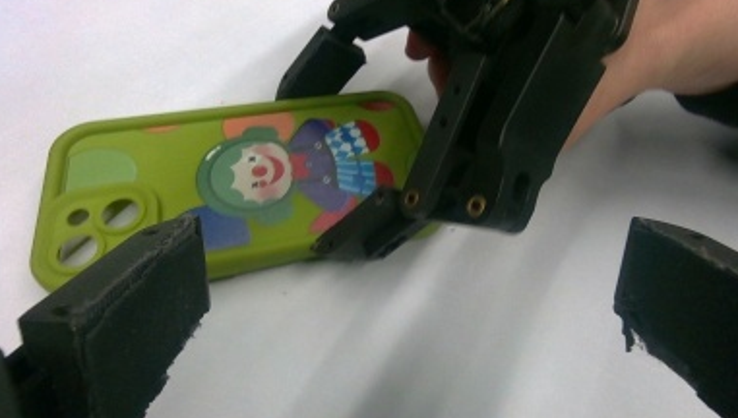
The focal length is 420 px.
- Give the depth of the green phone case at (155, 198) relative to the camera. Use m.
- 0.156 meters from the camera.
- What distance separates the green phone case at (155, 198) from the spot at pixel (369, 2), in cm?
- Roughly 10.7 centimeters in a straight line.
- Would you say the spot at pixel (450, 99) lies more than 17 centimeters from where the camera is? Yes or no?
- No.
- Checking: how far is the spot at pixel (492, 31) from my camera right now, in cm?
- Around 10.9 centimeters.
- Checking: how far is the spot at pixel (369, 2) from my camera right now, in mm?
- 153 millimeters.
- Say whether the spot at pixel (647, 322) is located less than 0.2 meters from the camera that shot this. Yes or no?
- Yes.
